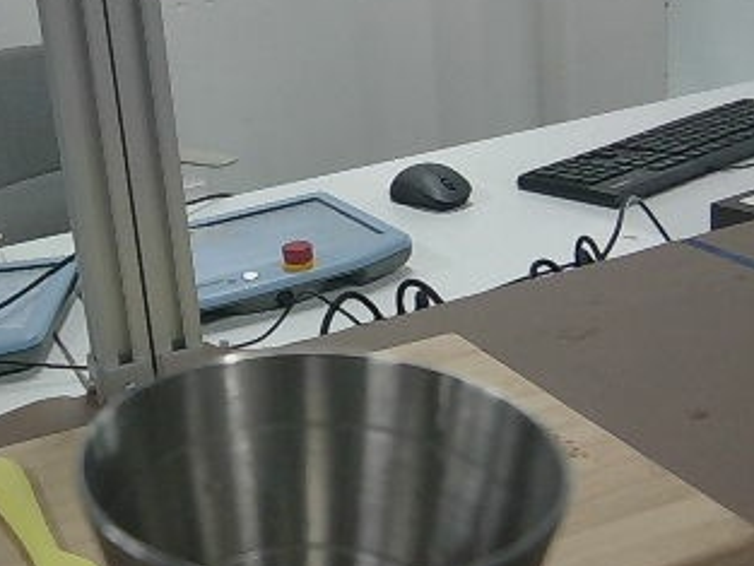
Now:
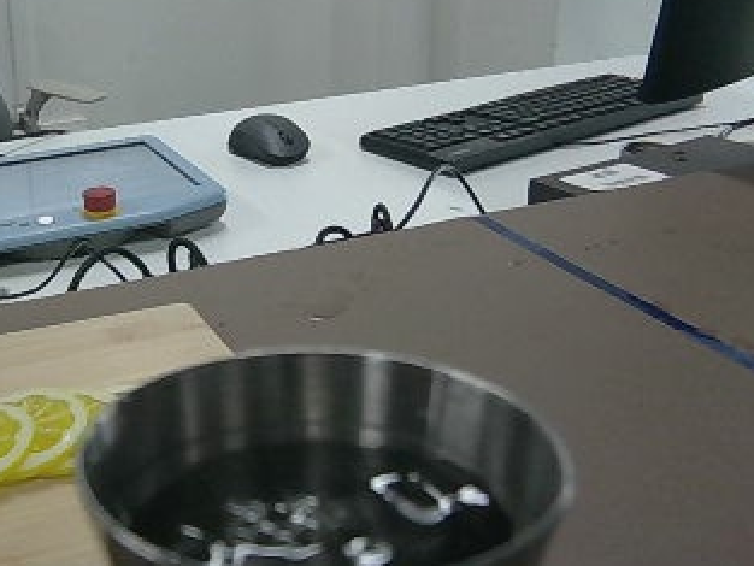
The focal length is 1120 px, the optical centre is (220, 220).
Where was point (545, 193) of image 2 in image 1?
[732, 216]
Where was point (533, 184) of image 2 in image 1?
[715, 208]
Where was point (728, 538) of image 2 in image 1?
out of view
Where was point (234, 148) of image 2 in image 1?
[397, 197]
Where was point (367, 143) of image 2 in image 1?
[525, 183]
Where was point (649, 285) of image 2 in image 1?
out of view
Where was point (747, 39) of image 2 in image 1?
out of view
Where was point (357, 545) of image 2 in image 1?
out of view
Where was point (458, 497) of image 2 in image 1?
out of view
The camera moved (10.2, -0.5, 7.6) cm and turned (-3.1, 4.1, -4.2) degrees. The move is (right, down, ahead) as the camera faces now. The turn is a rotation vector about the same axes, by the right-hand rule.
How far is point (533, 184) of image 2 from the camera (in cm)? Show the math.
Match in image 1: (715, 208)
Lens distortion: small
With the camera's turn undone = (715, 208) rotated by (3.1, -4.1, 4.2) degrees = (624, 181)
Shift in x = 624 - 533 = 91 px
Pixels from centre = 624 - 220 = 404 px
Depth = (focal length · move right - pixels from centre · move ahead) / shift = (1120 · 10.2 - 404 · 7.6) / 91 = (11424 - 3070.4) / 91 = 8353.6 / 91 = 91.8 cm
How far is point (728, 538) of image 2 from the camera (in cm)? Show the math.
Match in image 1: out of view, so can't triangulate
Depth by eye ≈ 41.3 cm
